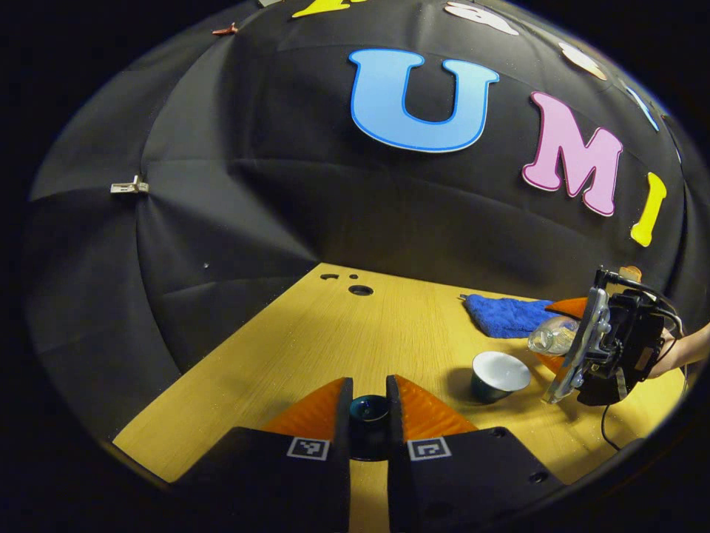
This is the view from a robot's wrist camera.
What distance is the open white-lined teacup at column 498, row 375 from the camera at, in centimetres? Roughly 22.3 centimetres from the viewpoint.
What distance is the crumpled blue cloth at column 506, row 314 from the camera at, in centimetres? Roughly 40.5 centimetres from the viewpoint.
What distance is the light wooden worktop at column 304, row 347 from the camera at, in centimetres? Roughly 30.6 centimetres from the viewpoint.
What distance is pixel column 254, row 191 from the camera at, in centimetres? Roughly 54.0 centimetres from the viewpoint.
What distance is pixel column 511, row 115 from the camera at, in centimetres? Roughly 32.8 centimetres from the viewpoint.
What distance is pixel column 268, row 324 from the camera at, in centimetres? Roughly 34.6 centimetres from the viewpoint.
